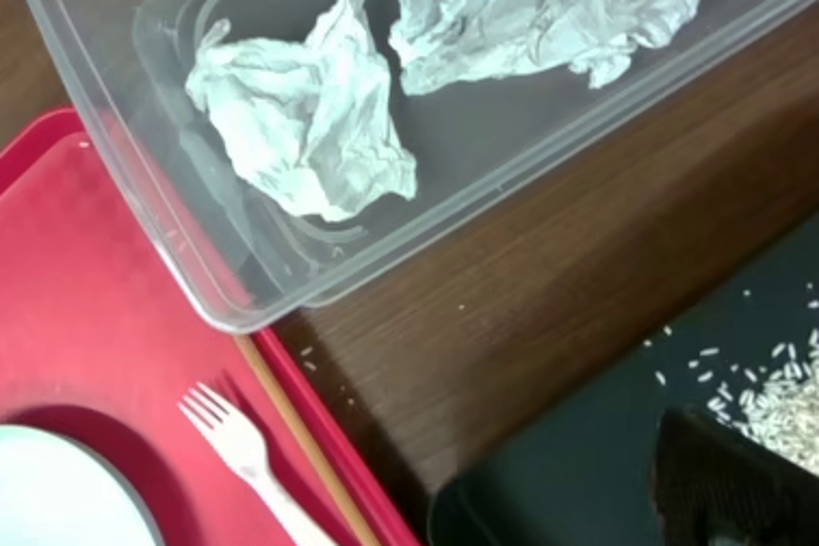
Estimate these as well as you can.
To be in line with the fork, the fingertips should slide 4.7 cm to the left.
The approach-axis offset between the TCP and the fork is 20.4 cm.
